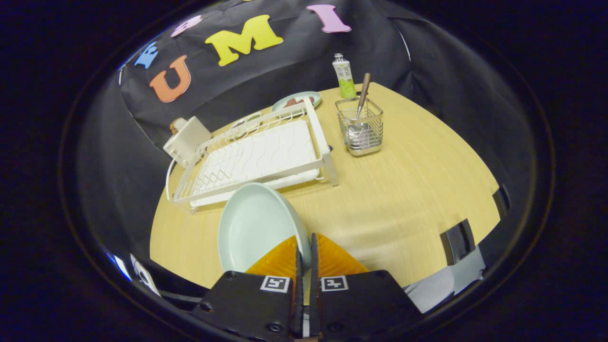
Please determine whether the table near (403, 190) is closer to the camera than point (207, 110). True or false? Answer: true
distance the plate near (254, 228) and the table near (403, 190)
In millimetres, please. Answer: 248
Camera-to-plate near (254, 228) range (millimetres)? Answer: 203
Can you tell how far point (211, 117) is from the camera (millimetres)? Answer: 671
Depth order question: does point (284, 81) come after point (438, 170) going away from the camera? True or false? Answer: true
i need the depth for point (405, 193)
In millimetres, please. Answer: 214
ok so point (383, 215) and point (374, 155), which one is further away from the camera in this shot Answer: point (374, 155)
